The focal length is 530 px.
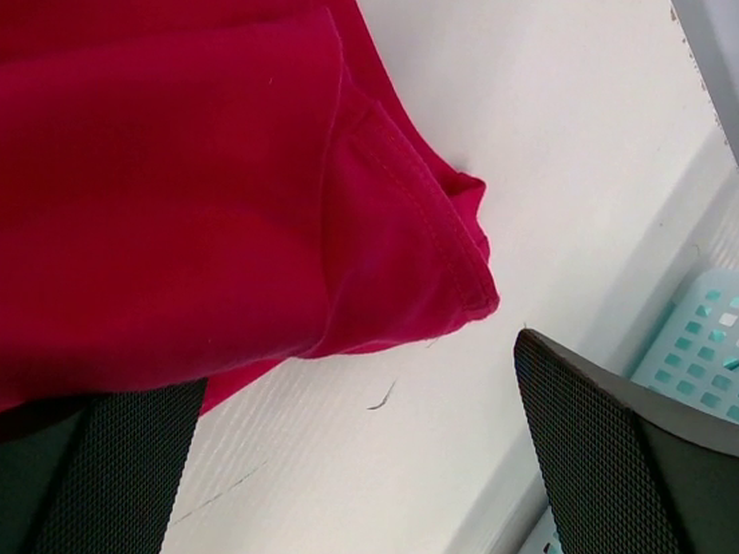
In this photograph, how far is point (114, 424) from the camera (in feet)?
0.306

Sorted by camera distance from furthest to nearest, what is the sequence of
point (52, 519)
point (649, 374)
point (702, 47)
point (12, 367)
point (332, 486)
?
point (649, 374) → point (702, 47) → point (332, 486) → point (12, 367) → point (52, 519)

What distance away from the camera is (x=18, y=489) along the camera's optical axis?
68 millimetres

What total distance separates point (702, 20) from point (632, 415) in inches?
9.53

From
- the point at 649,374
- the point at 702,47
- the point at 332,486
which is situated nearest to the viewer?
the point at 332,486

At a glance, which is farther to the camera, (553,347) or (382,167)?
(382,167)

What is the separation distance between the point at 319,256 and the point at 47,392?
0.231 ft

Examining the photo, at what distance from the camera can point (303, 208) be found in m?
0.138

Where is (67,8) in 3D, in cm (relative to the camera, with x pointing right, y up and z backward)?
(-6.4, 5.7, -10.9)

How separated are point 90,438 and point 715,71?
311 millimetres

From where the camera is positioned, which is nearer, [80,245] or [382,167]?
[80,245]

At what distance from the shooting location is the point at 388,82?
146 millimetres

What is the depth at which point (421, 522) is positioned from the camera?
0.827 ft

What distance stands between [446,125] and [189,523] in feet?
0.525

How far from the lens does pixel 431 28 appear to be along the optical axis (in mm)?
157

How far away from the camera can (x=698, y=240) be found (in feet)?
0.968

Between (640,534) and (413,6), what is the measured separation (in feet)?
0.462

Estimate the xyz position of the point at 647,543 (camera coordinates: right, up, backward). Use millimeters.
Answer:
(42, -40, -78)

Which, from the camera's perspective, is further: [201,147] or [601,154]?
[601,154]

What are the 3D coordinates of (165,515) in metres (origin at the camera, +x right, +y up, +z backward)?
(-0.046, -0.054, -0.117)

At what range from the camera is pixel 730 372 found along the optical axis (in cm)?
25.5

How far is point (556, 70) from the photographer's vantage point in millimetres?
190

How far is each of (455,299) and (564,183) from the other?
0.287ft
